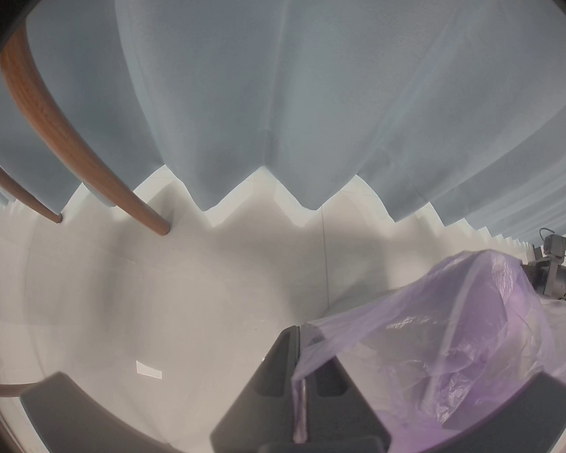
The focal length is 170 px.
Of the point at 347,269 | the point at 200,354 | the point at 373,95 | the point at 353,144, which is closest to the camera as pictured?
the point at 373,95

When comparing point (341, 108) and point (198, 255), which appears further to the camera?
point (198, 255)

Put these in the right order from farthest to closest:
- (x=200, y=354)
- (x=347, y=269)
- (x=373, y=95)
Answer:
(x=347, y=269) > (x=200, y=354) > (x=373, y=95)

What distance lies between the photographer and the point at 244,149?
0.25 meters

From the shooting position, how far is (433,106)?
16.6 centimetres

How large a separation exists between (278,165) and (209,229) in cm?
16.5

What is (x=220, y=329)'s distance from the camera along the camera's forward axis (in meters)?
0.24

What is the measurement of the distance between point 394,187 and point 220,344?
1.357 feet

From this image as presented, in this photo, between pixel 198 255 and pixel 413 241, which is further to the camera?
pixel 413 241

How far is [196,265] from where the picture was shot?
0.905ft

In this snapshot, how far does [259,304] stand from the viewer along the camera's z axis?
26.8 centimetres

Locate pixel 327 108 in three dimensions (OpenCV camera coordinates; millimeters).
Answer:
(44, -123, 158)

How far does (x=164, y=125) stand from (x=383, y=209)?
43.5 centimetres

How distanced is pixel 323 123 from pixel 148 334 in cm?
39.6

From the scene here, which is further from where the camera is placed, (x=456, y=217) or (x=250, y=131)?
(x=456, y=217)

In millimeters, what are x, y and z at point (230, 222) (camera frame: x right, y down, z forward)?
(-97, -7, 314)

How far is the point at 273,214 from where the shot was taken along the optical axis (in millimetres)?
333

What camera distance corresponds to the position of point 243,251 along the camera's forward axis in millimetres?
298

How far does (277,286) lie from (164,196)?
11.10 inches

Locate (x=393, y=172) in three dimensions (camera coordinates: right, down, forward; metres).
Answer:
(0.204, -0.103, 0.280)

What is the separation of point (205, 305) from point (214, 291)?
27mm

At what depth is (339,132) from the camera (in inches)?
6.63

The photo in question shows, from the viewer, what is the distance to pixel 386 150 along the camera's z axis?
27.1 centimetres
